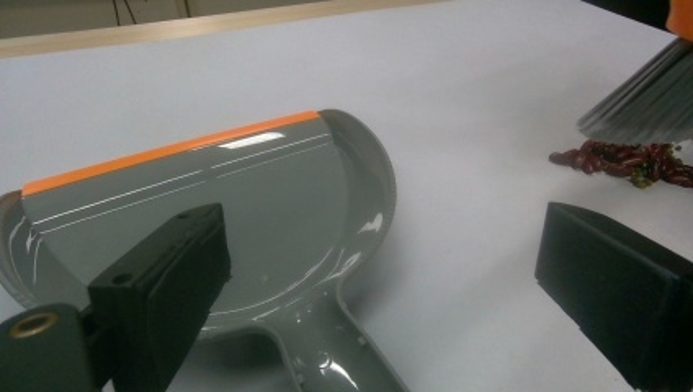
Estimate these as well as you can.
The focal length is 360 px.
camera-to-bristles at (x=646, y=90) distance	18.6 cm
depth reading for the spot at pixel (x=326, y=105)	27.4 cm
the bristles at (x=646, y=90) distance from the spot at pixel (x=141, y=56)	35.8 cm
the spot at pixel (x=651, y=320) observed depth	6.2 cm
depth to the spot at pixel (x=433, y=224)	20.0 cm
